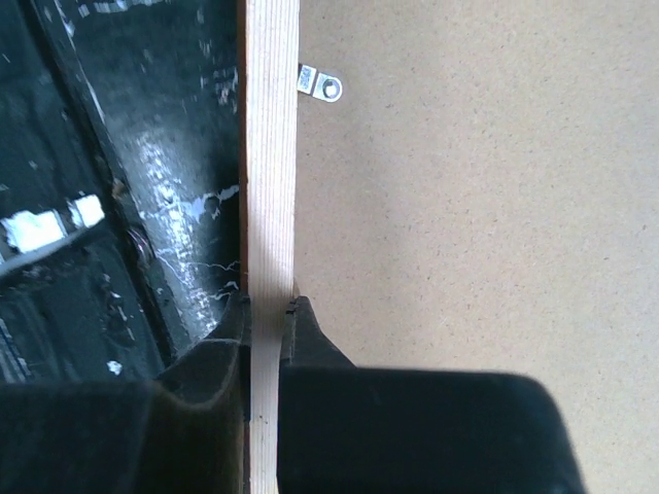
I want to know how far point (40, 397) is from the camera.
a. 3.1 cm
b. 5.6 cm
a
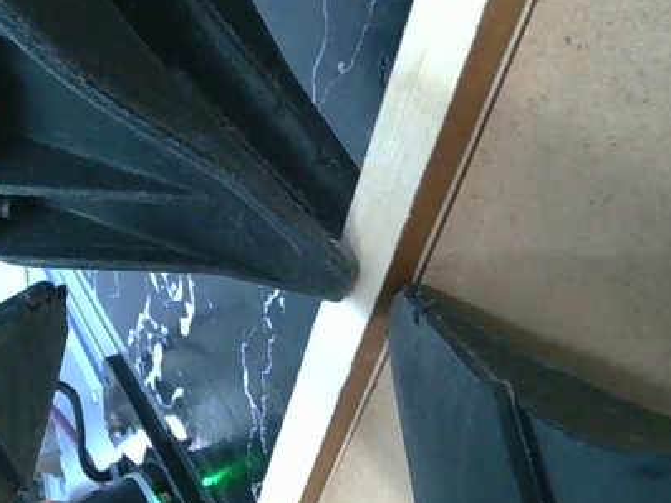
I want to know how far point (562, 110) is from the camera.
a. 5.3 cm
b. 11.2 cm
b
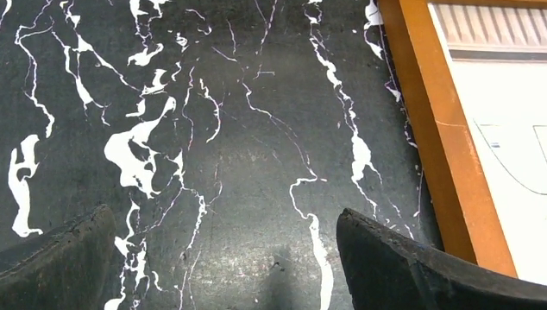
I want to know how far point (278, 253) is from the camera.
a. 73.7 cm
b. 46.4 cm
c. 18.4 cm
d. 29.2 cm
c
